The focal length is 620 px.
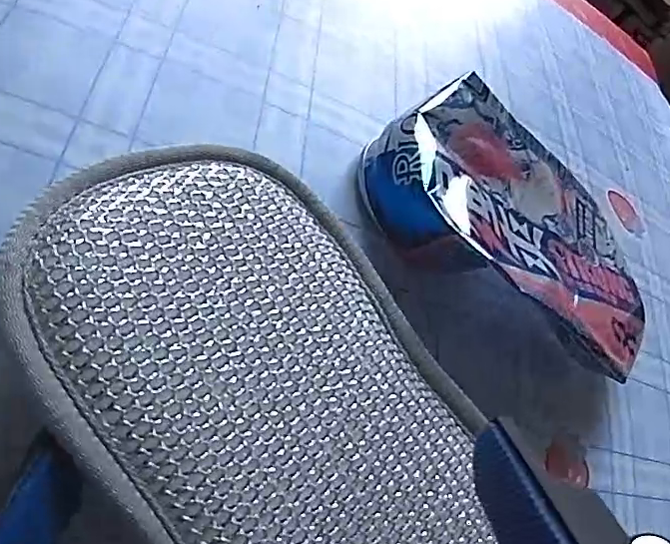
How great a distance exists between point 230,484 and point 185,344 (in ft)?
0.09

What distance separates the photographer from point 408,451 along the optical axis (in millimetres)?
134

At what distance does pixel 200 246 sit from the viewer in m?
0.13

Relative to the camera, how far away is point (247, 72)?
0.19m

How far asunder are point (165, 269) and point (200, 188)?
0.98 inches

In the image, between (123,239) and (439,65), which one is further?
(439,65)

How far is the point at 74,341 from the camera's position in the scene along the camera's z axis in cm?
10.5

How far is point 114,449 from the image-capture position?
101mm

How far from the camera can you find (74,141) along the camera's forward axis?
14.8 centimetres

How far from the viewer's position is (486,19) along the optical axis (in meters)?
0.31

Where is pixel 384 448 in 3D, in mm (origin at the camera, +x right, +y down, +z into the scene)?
(11, 39, 131)

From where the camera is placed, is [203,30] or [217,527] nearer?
[217,527]

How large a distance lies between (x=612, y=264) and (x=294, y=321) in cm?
14.3

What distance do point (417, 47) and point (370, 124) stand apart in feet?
0.22

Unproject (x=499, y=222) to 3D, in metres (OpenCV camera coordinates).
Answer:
(0.052, -0.016, 0.188)

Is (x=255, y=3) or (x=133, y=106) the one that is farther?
(x=255, y=3)

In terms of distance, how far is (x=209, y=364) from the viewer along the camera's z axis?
0.12 meters
